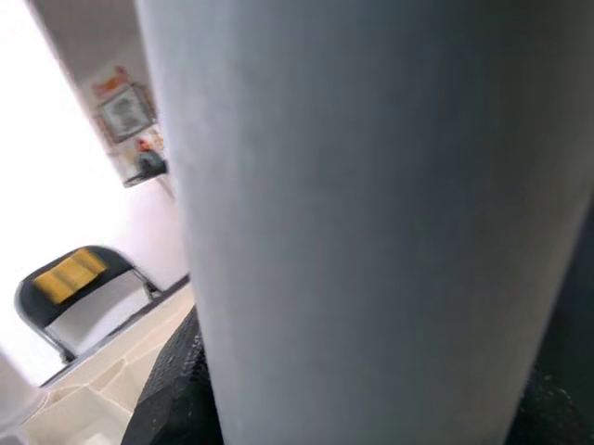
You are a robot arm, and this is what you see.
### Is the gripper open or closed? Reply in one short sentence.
It can't be clearly told, because a large grey object blocks most of the view.

### Estimate depth: point (x=342, y=183). Give it in inches. Return JSON.
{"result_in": 1.6}

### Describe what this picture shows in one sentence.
A large, blurry grey object fills most of the close-up view, with a black-framed folding chair, a white wall and a small wall display visible on the left.

### From this vantage point, how far off is the point near (x=372, y=223) (inches)? Return JSON.
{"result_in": 1.7}

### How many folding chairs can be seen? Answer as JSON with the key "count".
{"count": 1}

